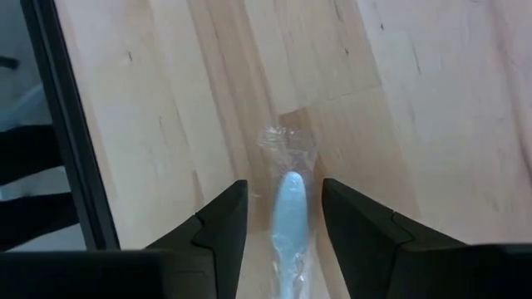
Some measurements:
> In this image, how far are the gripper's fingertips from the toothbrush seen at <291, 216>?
approx. 0.009m
